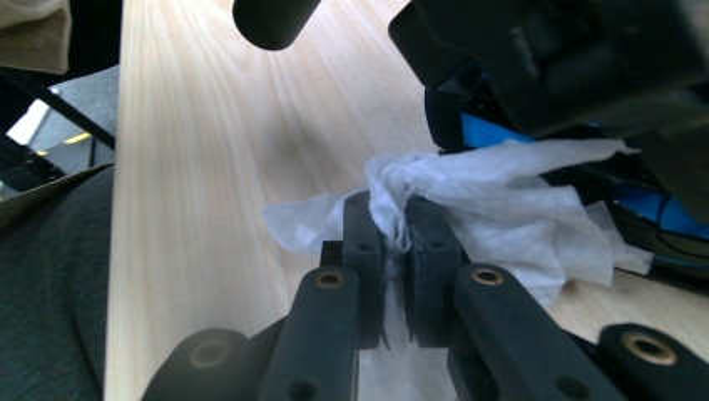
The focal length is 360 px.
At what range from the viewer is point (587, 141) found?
0.08 m

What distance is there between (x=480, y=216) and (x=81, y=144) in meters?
1.57

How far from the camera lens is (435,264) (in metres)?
0.07

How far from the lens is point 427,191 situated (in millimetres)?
88

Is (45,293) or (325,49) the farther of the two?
(45,293)

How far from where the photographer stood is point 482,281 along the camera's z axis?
0.06 meters

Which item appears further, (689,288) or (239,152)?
(239,152)

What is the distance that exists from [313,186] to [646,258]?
0.10 meters

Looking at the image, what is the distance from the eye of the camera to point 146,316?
121 mm

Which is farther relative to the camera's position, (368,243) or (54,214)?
(54,214)

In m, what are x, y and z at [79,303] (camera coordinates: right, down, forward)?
(-0.154, 0.058, 0.203)

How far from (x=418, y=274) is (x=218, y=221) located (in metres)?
0.09

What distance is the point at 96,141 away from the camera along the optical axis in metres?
1.29

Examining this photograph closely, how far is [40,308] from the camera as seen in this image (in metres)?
0.20

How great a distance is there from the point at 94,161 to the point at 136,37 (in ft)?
4.12

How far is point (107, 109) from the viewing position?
137.1 centimetres

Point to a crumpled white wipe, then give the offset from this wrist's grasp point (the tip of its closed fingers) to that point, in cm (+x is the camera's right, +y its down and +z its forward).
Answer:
[492,201], offset (2.3, -0.8, -2.9)

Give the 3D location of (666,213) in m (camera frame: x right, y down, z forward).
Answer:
(0.074, 0.003, 0.085)
